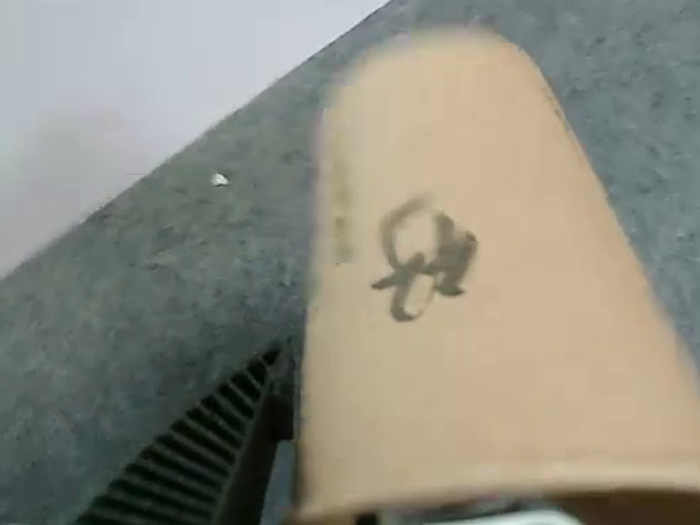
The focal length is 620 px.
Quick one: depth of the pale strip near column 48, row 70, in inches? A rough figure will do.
15 inches
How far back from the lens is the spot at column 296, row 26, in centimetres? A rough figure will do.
46 centimetres
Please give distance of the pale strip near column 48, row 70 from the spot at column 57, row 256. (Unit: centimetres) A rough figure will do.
15 centimetres
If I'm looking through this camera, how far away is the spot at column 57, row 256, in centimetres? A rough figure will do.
46 centimetres
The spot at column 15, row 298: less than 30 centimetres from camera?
no
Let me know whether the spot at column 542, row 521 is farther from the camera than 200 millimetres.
no
